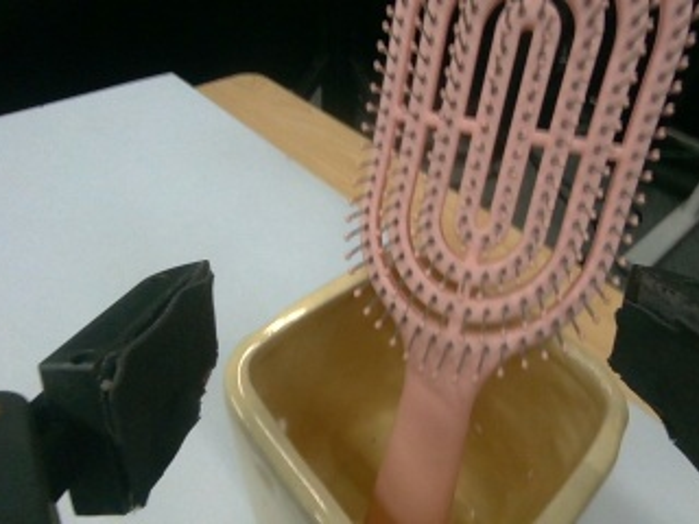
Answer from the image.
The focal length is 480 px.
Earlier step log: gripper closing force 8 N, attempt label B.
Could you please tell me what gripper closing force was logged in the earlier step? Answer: The logged gripper closing force was 8 N.
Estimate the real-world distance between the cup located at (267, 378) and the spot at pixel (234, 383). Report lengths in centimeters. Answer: 1.7 centimeters
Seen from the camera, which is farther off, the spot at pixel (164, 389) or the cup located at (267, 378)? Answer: The cup located at (267, 378)
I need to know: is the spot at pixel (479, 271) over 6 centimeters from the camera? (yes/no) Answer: Yes
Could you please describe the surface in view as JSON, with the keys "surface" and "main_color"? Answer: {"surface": "tabletop", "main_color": "white"}
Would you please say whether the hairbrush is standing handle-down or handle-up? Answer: Handle-down
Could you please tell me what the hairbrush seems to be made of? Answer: The hairbrush seems to be made of plastic.
